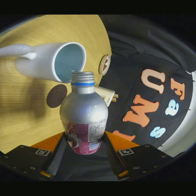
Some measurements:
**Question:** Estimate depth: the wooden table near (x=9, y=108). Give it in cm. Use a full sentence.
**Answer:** Seen from the camera, the wooden table near (x=9, y=108) lies at a depth of 10.3 cm.

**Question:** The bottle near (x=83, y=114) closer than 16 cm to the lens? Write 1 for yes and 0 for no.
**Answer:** 1

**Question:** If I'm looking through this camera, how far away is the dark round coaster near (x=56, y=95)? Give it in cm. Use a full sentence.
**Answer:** The camera is separated from the dark round coaster near (x=56, y=95) by 25.7 cm.

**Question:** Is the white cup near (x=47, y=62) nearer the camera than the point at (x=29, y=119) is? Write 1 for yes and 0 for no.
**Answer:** 1

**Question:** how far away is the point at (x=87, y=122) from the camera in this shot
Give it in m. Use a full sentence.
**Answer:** The point at (x=87, y=122) has a depth from the camera of 0.100 m.

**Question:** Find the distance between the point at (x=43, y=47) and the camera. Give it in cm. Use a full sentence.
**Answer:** The range from the camera to the point at (x=43, y=47) is 7.8 cm.

